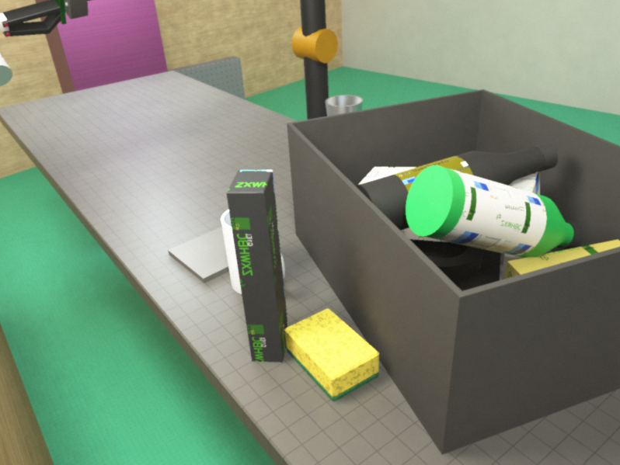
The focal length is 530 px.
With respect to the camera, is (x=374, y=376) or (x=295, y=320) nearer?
(x=374, y=376)

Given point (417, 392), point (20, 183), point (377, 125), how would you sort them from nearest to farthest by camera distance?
point (417, 392) → point (377, 125) → point (20, 183)

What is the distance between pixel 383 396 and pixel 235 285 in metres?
0.24

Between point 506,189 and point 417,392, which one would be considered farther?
point 506,189

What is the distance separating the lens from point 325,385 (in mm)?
514

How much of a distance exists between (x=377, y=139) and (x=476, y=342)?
41.0 centimetres

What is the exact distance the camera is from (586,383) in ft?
1.58

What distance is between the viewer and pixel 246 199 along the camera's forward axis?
0.46m

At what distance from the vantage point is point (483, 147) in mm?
795

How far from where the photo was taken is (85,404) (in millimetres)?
1334

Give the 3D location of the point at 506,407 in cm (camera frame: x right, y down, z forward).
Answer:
(16.8, 15.0, 45.6)

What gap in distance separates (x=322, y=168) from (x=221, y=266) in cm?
20.8

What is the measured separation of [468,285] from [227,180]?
1.592 feet

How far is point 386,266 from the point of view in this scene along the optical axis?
48.2 cm

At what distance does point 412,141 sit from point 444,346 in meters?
0.42

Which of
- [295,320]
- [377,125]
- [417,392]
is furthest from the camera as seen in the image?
[377,125]

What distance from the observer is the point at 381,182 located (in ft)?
1.81

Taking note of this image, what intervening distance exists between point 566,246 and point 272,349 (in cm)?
33.4

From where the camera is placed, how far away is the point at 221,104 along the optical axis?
4.426 feet

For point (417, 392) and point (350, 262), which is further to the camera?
point (350, 262)

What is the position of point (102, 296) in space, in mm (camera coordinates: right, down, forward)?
(-667, 205, 1718)

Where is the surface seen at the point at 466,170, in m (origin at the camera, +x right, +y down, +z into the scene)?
(0.164, -0.065, 0.560)

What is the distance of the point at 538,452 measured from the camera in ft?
1.49
